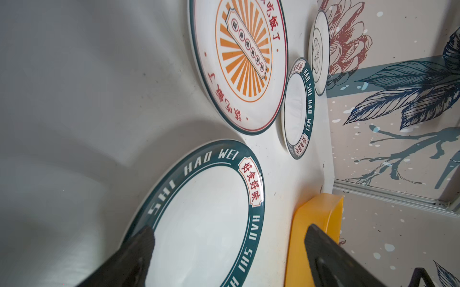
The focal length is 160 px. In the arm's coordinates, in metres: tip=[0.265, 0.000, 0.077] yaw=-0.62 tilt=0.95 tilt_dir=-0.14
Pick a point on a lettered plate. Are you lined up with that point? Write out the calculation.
Lettered plate: at (202, 209)
Spot straight below the gripper: (173, 202)
Gap right in the picture ≈ 0.031 m
Gap up in the picture ≈ -0.019 m
Picture right, in the arm's axes = (cos(yaw), sin(yaw)) = (cos(-0.62), sin(-0.62)) = (0.814, -0.581)
Picture up, in the arm's axes = (-sin(yaw), cos(yaw)) = (0.581, 0.814)
Move = gap right × picture right + gap up × picture up = 0.031 × (0.814, -0.581) + (-0.019) × (0.581, 0.814) = (0.014, -0.033) m
Target = tip + move = (0.265, 0.000) + (0.014, -0.033) = (0.279, -0.033) m
Distance to move = √(0.014² + (-0.033)²) = 0.036 m
Lined up (within 0.02 m)? 0.036 ≥ 0.02, so no
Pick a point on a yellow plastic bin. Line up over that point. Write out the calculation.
Yellow plastic bin: at (321, 210)
Spot straight below the gripper: (173, 202)
Gap right in the picture ≈ 0.330 m
Gap up in the picture ≈ -0.121 m
Picture right, in the arm's axes = (cos(yaw), sin(yaw)) = (cos(-0.62), sin(-0.62)) = (0.814, -0.581)
Picture up, in the arm's axes = (-sin(yaw), cos(yaw)) = (0.581, 0.814)
Move = gap right × picture right + gap up × picture up = 0.330 × (0.814, -0.581) + (-0.121) × (0.581, 0.814) = (0.198, -0.290) m
Target = tip + move = (0.265, 0.000) + (0.198, -0.290) = (0.463, -0.290) m
Distance to move = √(0.198² + (-0.290)²) = 0.351 m
Lined up to begin with (within 0.02 m)? 0.351 ≥ 0.02, so no
